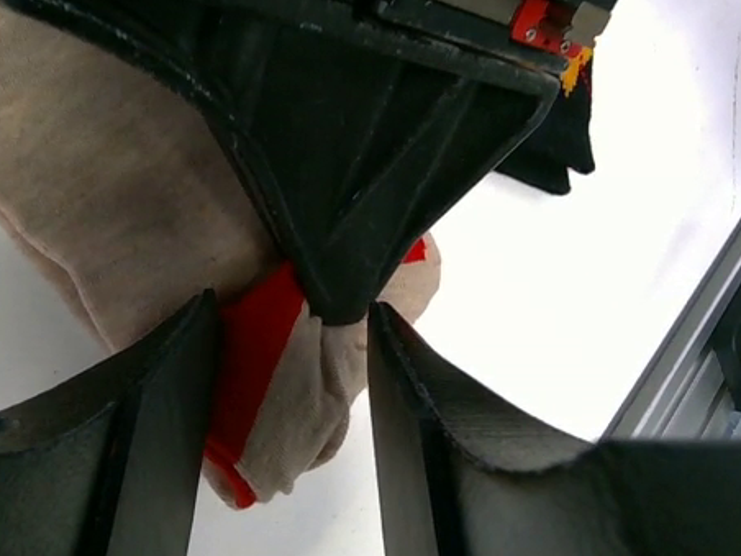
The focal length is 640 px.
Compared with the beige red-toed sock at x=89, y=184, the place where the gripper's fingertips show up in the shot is lower.
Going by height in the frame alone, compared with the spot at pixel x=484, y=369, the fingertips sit higher.
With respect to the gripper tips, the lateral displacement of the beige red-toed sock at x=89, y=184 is 1.8 inches to the left.
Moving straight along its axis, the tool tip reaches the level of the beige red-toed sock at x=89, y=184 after 0.8 inches.
